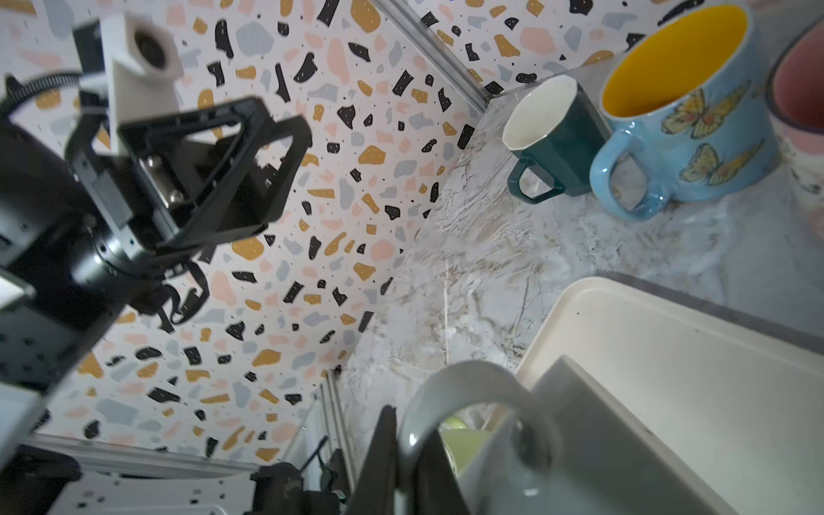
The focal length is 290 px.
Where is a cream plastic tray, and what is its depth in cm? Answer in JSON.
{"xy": [722, 389], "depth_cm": 19.6}
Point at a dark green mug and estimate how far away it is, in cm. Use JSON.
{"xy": [556, 133], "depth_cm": 27.9}
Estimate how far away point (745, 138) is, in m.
0.20
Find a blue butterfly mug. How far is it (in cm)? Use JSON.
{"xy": [685, 124], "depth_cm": 19.7}
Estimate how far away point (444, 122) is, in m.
0.69
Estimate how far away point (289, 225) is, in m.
0.63
